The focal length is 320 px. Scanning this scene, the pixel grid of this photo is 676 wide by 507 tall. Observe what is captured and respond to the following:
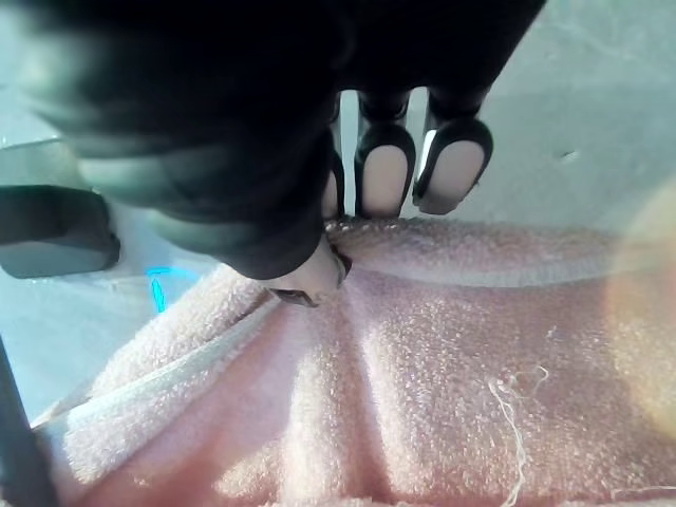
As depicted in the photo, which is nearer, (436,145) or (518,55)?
(436,145)

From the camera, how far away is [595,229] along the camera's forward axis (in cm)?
16.5

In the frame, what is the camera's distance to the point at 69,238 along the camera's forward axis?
173 mm

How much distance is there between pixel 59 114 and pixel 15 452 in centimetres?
17.7

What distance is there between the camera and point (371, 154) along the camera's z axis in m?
0.101

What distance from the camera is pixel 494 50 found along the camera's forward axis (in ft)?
0.215

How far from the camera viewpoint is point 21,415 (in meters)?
0.144

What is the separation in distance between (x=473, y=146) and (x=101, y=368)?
20.3 cm

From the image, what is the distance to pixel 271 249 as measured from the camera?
72 millimetres

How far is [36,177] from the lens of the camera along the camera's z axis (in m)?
0.173

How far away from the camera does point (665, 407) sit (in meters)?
0.143

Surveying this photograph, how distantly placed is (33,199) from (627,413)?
0.315 m

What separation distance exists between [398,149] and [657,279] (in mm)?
168

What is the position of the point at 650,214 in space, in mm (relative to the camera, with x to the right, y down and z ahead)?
(171, -27, 168)

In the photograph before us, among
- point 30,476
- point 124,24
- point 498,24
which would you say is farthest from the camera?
point 30,476

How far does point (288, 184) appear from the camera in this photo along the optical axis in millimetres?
60

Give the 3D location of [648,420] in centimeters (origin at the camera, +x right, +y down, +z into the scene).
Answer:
(14.4, 7.1, 14.1)

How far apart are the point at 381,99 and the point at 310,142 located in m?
0.049

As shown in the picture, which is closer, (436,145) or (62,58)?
(62,58)

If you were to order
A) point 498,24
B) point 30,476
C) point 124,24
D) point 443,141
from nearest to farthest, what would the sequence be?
point 124,24 < point 498,24 < point 443,141 < point 30,476

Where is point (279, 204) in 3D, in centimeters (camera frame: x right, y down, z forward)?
(-1.0, -1.2, 6.2)

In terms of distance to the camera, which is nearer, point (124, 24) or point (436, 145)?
point (124, 24)

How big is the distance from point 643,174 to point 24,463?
0.341 meters
